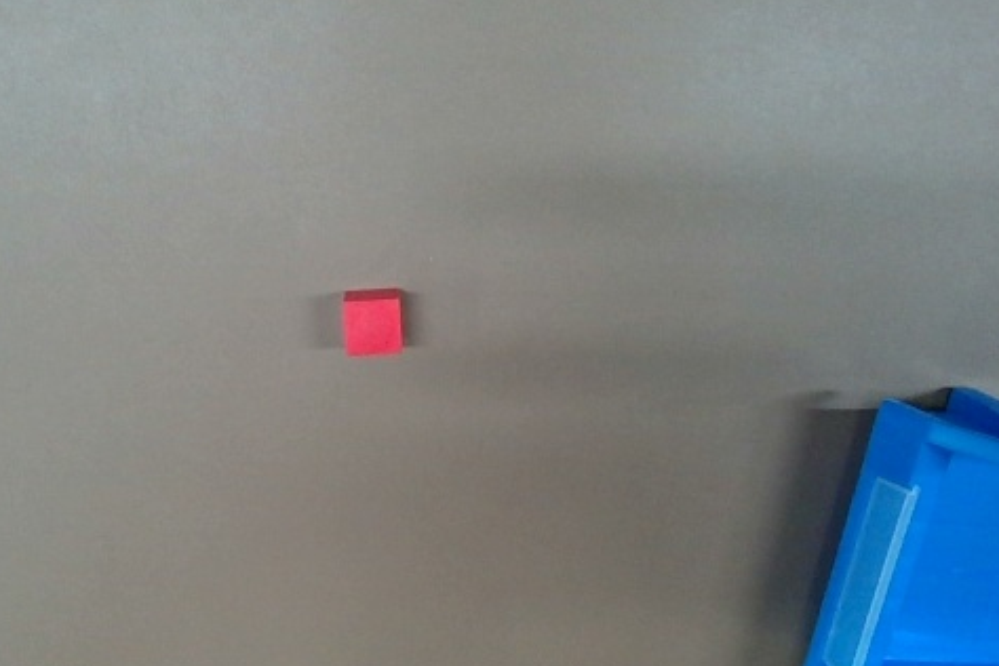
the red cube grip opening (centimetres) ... 3.5
